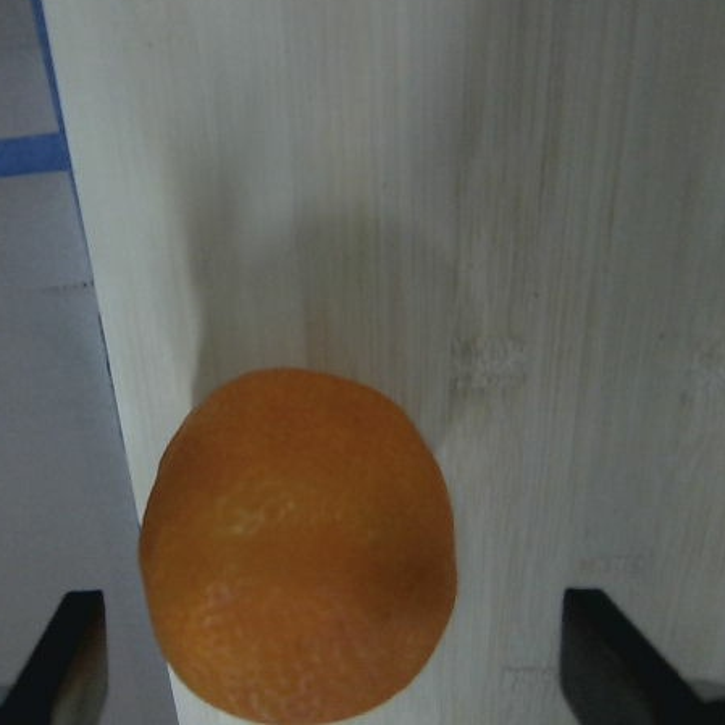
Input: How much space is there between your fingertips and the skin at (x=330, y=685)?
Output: About 16 millimeters
